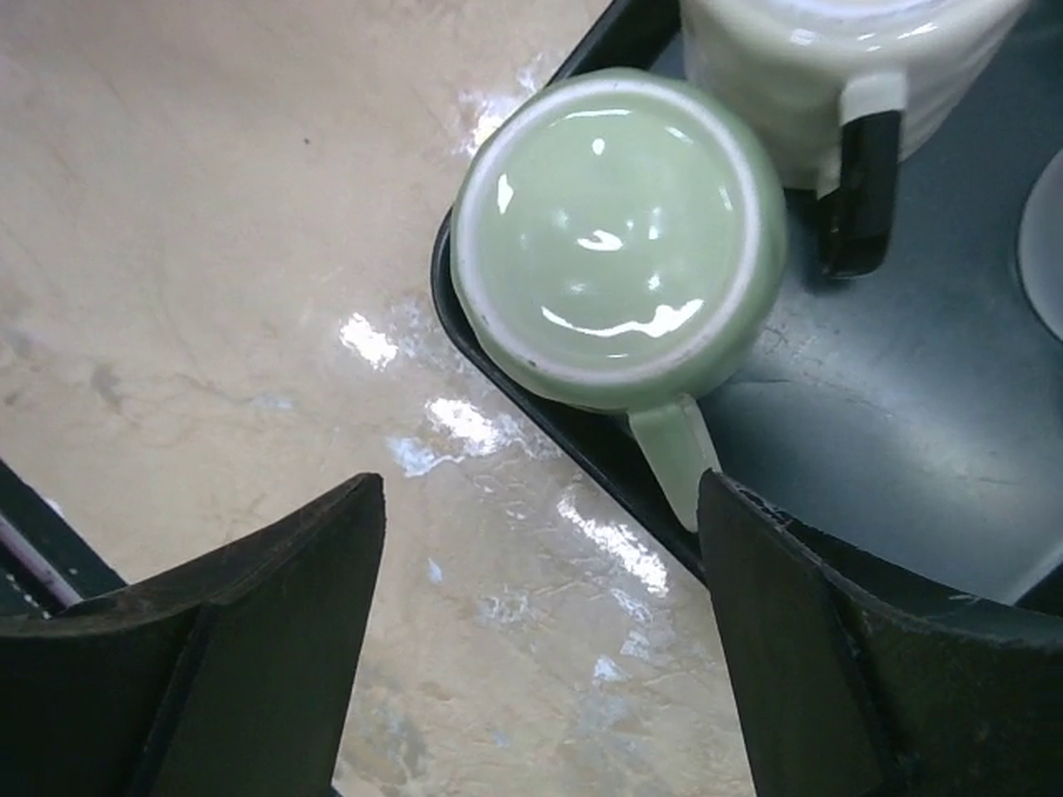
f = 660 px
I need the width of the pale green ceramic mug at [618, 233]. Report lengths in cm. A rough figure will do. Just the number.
8
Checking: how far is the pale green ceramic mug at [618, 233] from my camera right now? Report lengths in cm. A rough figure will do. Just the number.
15
